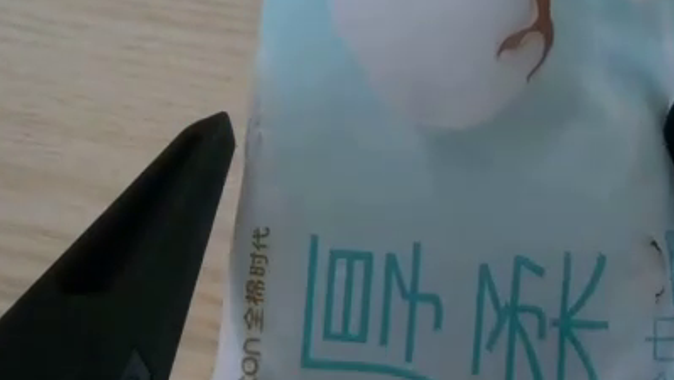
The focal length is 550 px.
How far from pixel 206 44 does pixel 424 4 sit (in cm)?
10.1

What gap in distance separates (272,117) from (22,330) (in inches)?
2.03

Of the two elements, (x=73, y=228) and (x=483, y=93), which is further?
(x=73, y=228)

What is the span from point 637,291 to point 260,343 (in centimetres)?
7.1

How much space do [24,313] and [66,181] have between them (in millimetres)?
118

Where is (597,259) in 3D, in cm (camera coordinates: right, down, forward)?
(4.9, 1.3, 10.0)

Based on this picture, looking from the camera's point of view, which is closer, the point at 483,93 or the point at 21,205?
the point at 483,93

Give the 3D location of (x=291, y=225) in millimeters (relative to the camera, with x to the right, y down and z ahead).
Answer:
(-8, 6, 104)

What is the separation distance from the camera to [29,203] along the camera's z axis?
0.187 m

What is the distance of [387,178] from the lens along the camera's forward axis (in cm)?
10.1

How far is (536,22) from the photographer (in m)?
0.102

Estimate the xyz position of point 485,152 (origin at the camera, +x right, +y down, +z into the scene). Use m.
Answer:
(0.028, -0.007, 0.099)

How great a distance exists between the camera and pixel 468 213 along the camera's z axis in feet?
0.325

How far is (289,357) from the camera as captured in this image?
0.101m

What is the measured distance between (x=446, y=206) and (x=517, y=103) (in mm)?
24

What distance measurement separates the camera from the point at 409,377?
9.8 centimetres

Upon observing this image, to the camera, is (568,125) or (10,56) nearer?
(568,125)

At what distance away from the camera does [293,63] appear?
105 mm

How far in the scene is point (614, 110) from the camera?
10.3 cm

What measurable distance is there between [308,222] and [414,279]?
2.2 centimetres

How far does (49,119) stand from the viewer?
0.616ft
